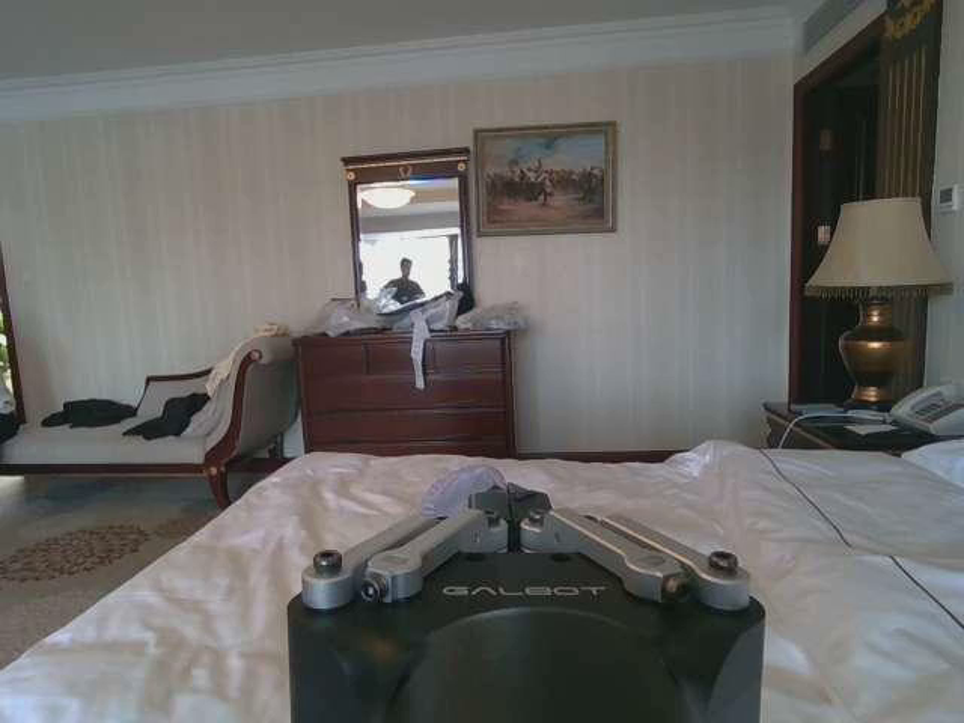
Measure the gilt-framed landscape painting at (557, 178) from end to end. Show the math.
Actual size ≈ 79.7 cm
Opposite edges: (476, 180), (615, 177)
Apparent size = √((615 − 476)² + (180 − 177)²) = 139 px
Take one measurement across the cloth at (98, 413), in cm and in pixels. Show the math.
Actual size ≈ 47.4 cm
Opposite edges: (54, 413), (134, 413)
Apparent size = 134 − 54 = 80 px
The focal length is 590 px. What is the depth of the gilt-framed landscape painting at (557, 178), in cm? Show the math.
Depth = focal length × actual size / apparent size = 590 × 79.7 / 139 = 338.3 cm
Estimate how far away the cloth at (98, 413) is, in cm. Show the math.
Depth = focal length × actual size / apparent size = 590 × 47.4 / 80 = 349.6 cm
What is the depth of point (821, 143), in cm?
311.2
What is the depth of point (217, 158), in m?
3.622
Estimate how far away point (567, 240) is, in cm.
345.3
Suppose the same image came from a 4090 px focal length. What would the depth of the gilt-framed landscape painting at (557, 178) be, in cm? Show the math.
Depth = focal length × actual size / apparent size = 4090 × 79.7 / 139 = 2345.1 cm
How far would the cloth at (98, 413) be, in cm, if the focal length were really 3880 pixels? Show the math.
Depth = focal length × actual size / apparent size = 3880 × 47.4 / 80 = 2298.9 cm
